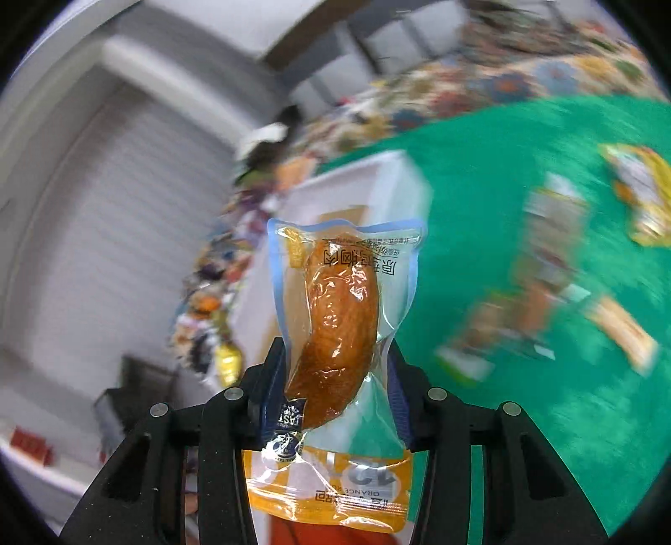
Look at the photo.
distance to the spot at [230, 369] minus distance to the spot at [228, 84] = -0.78 m
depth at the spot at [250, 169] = 1.50 m
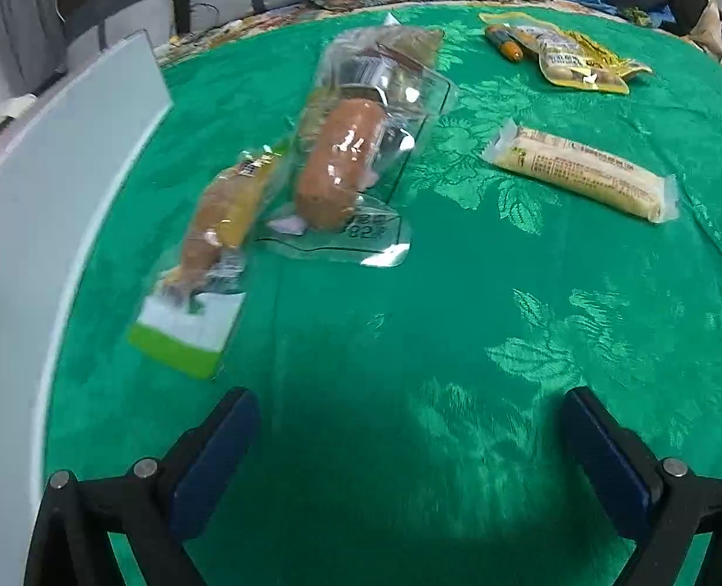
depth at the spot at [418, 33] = 0.19 m
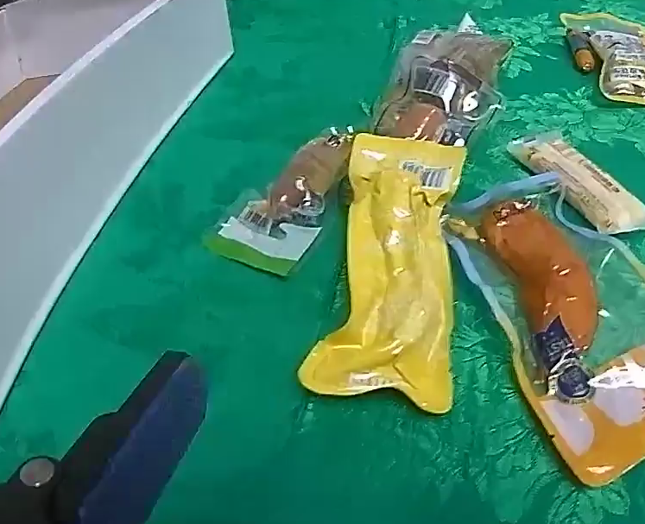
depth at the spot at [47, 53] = 0.55 m
